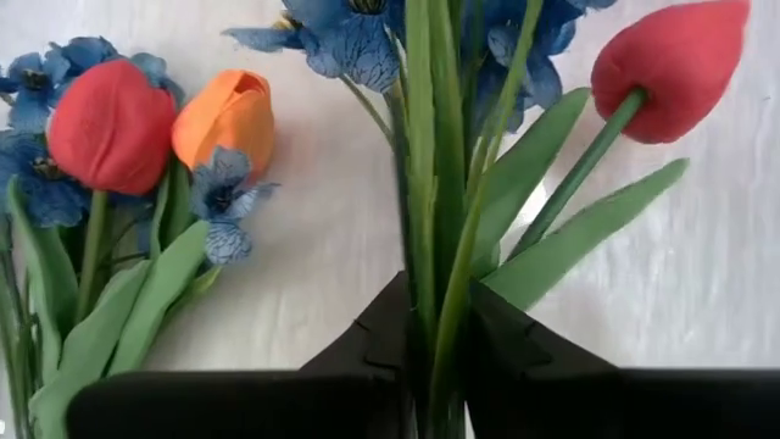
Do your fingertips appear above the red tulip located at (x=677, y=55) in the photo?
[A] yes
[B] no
B
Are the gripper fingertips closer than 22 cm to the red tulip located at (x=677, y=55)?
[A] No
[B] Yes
B
